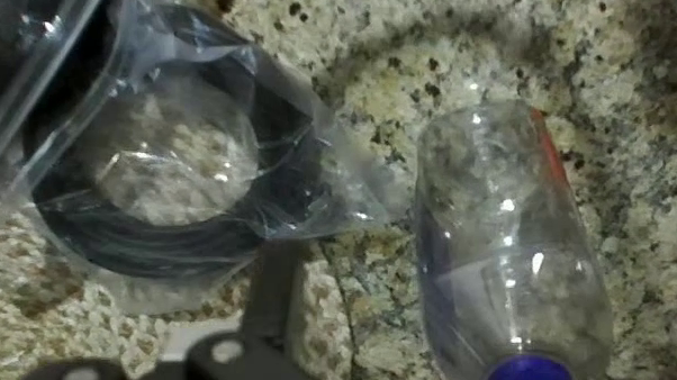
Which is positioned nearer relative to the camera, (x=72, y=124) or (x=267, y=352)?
(x=267, y=352)

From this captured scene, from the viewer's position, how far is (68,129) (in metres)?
0.368

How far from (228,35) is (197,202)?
88 millimetres

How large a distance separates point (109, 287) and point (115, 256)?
29 millimetres

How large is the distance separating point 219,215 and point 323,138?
0.061 metres

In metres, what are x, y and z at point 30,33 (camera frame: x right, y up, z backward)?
(-0.110, 0.056, -0.302)

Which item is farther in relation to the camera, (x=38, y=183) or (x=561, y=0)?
(x=38, y=183)

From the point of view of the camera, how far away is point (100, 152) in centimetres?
38.6

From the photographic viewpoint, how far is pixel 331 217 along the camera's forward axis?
1.270ft

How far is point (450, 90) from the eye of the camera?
379 millimetres

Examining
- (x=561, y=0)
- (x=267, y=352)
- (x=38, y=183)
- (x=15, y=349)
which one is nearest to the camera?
(x=267, y=352)

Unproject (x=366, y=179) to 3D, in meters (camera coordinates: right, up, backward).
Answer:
(0.013, 0.005, -0.389)

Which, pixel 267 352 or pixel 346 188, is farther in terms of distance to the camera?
pixel 346 188

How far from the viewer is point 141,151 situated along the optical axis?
1.270ft

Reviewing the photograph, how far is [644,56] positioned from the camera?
36.5 centimetres

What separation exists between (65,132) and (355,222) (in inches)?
5.39

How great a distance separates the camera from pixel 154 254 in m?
0.386

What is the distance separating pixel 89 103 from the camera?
1.193 ft

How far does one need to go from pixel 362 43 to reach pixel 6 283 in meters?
0.240

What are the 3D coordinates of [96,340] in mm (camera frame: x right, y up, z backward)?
(-136, -85, -472)

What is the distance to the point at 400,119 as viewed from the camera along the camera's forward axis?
0.389 meters

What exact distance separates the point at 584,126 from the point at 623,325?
120 mm

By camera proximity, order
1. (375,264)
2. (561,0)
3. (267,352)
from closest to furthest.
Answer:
(267,352) → (561,0) → (375,264)
